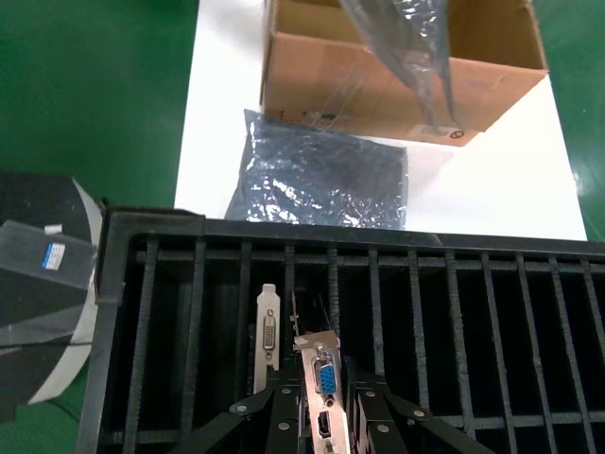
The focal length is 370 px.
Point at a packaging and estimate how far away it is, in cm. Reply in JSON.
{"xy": [303, 175], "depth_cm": 47.6}
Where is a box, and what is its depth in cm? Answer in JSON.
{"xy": [324, 80], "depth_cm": 41.9}
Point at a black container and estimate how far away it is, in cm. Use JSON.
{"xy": [479, 328], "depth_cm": 36.1}
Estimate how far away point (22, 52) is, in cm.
122.5
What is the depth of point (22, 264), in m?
0.80
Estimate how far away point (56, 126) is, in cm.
116.4
